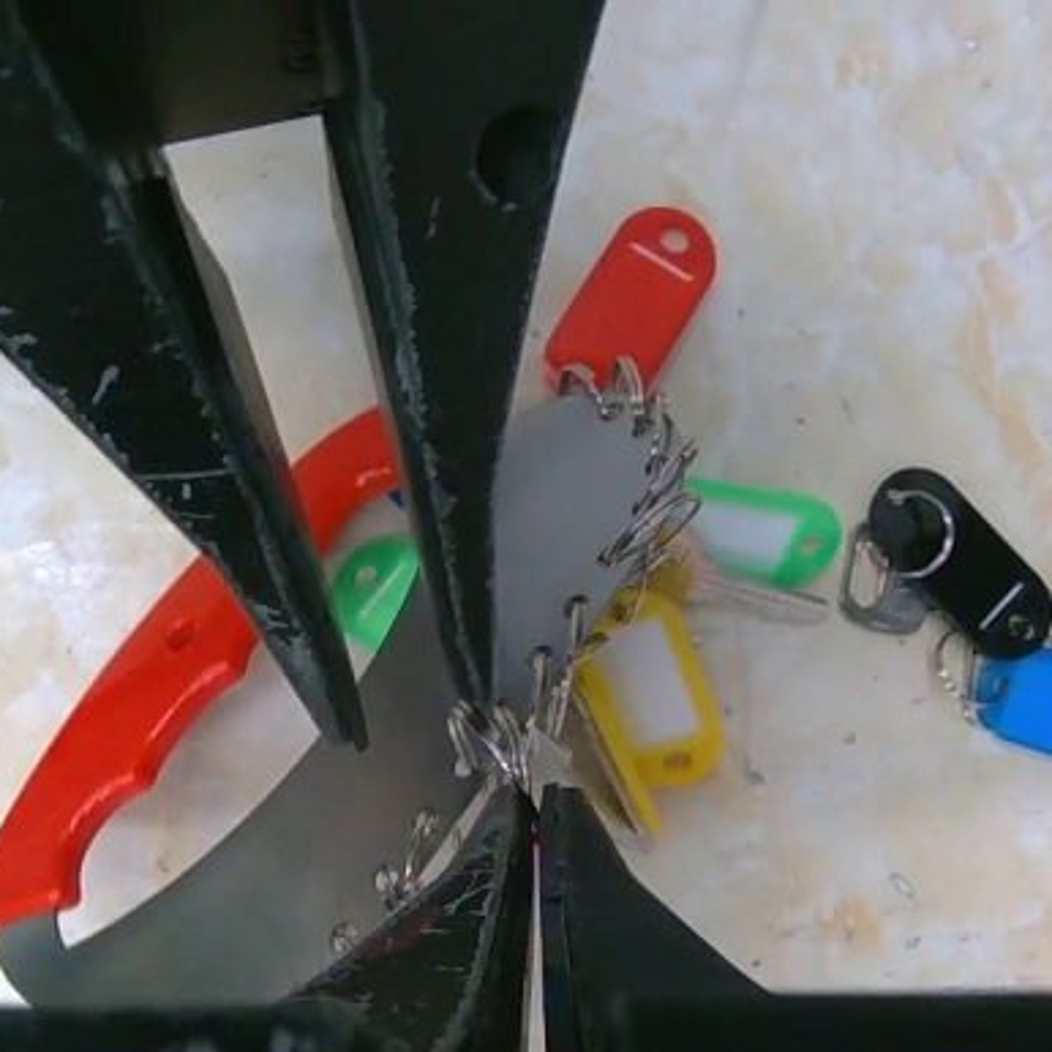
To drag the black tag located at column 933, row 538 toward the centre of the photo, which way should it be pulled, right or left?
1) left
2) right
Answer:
1)
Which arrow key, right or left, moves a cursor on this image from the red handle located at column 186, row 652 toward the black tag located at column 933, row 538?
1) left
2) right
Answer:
2)
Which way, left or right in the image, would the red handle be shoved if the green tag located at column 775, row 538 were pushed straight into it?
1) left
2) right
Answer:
1)
